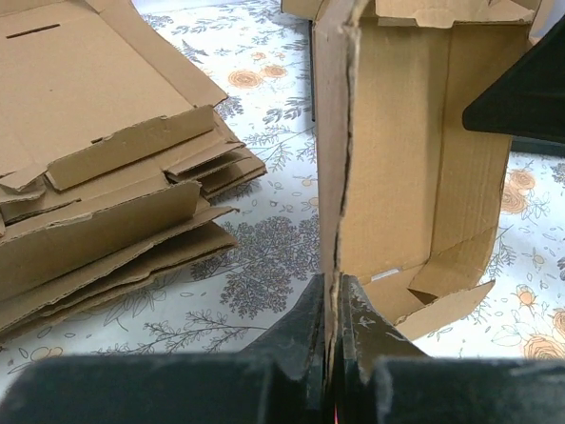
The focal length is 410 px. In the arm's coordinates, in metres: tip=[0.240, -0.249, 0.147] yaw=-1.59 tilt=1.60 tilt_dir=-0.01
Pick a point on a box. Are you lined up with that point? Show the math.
Box: at (410, 54)
Where the gripper would land if lowered vertically: (300, 410)
Error right in the image ~ 0.035 m
Error up in the image ~ 0.142 m
Image right, in the arm's axes = (cos(yaw), sin(yaw)) = (cos(-1.59), sin(-1.59)) = (-0.019, -1.000)
Image up, in the arm's axes = (-sin(yaw), cos(yaw)) = (1.000, -0.019)
Move = error right * image right + error up * image up = 0.035 * (-0.019, -1.000) + 0.142 * (1.000, -0.019) = (0.141, -0.038) m
Goal = tip + move = (0.240, -0.249) + (0.141, -0.038) = (0.381, -0.287) m
Length of the move = sqrt(0.141**2 + (-0.038)**2) = 0.146 m
Lined up (within 0.02 m)? 0.146 >= 0.02, so no
